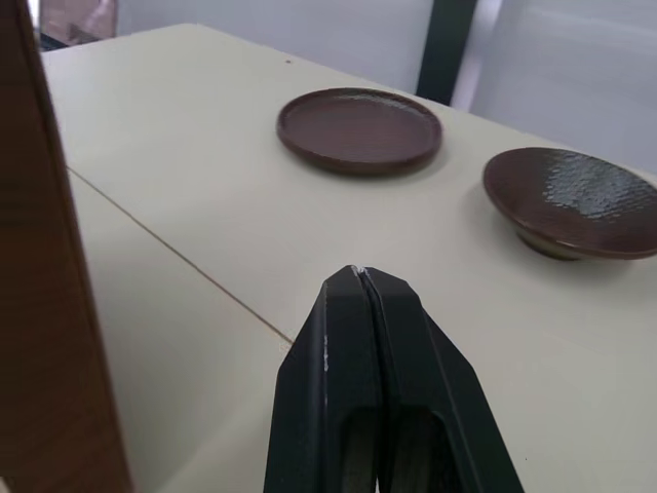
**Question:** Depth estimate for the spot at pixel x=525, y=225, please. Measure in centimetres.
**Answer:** 29.2 centimetres

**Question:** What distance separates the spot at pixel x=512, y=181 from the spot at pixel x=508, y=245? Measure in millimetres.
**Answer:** 60 millimetres

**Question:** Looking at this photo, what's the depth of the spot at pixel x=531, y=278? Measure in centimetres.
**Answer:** 30.3 centimetres

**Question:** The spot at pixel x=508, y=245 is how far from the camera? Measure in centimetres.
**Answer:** 32.9 centimetres

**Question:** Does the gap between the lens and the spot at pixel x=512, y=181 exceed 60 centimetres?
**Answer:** nope

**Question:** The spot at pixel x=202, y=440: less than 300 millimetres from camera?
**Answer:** yep

